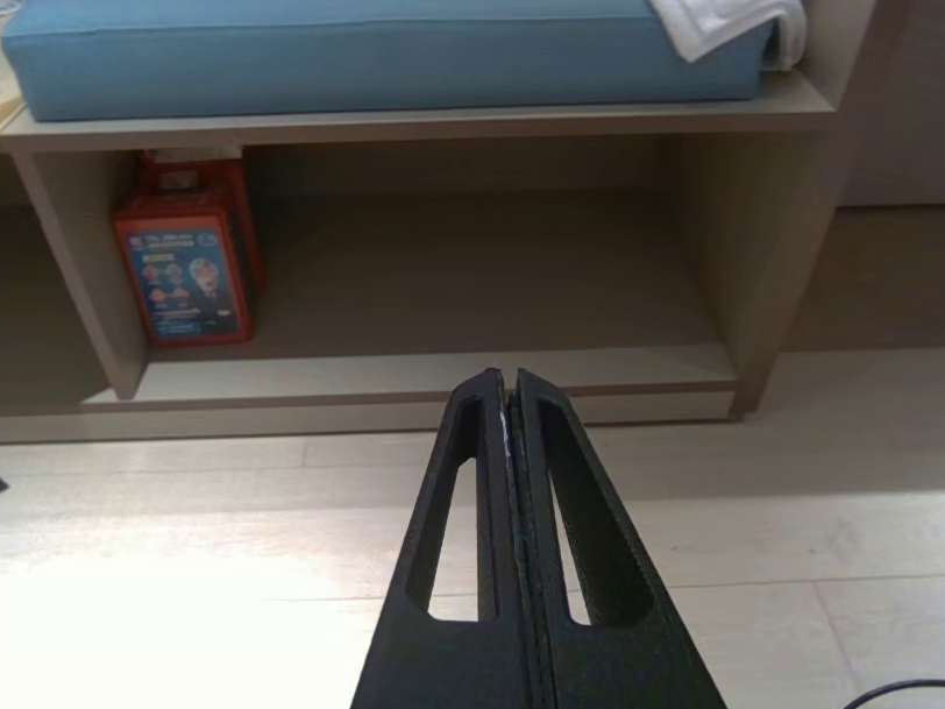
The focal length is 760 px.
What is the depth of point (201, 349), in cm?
102.1
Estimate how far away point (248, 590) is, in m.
0.850
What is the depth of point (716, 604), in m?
0.832
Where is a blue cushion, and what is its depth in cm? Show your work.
Location: (119, 59)
Edge pixels: (9, 59), (760, 59)
Apparent size = 760 - 9 = 751 px
Physical size ≈ 68.8 cm
Depth = focal length × physical size / apparent size = 760 × 68.8 / 751 = 69.6 cm
